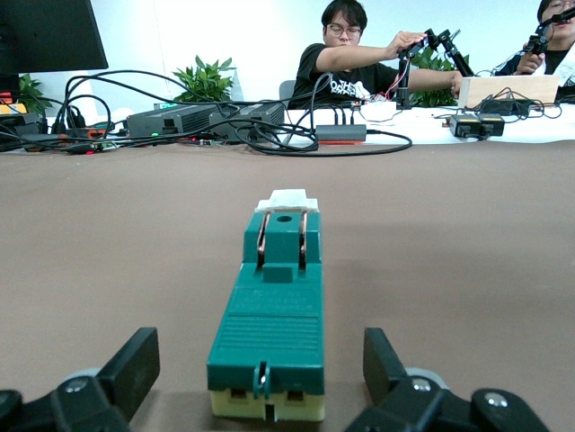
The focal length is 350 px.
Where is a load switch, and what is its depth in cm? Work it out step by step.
Position in the image: (274, 310)
Endpoints: (226, 305), (322, 305)
Apparent size = 322 - 226 = 96 px
Physical size ≈ 4.2 cm
Distance = focal length × physical size / apparent size = 350 × 4.2 / 96 = 15.3 cm
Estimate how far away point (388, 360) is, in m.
0.121
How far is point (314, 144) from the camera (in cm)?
58.8
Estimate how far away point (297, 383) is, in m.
0.123
